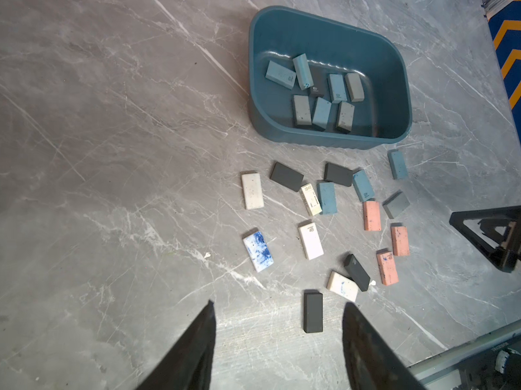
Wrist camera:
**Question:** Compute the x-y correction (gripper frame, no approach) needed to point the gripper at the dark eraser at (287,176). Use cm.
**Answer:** Right by 0.8 cm and down by 3.4 cm.

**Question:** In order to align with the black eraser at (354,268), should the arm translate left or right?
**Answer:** Right.

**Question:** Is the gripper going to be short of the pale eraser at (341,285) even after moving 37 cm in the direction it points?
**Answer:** No.

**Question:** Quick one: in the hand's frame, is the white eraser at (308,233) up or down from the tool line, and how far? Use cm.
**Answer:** Down by 9.9 cm.

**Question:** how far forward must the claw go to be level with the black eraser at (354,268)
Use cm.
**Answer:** 17.0 cm.

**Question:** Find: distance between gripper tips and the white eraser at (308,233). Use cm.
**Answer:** 21.4 cm.

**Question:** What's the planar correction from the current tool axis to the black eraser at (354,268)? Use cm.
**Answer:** Right by 10.5 cm and down by 14.6 cm.

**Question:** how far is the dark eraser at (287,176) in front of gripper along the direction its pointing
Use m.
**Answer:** 0.224 m.

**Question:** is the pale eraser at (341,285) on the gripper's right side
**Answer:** Yes.

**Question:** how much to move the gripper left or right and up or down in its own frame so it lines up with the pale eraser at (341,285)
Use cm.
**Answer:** Right by 8.5 cm and down by 16.2 cm.

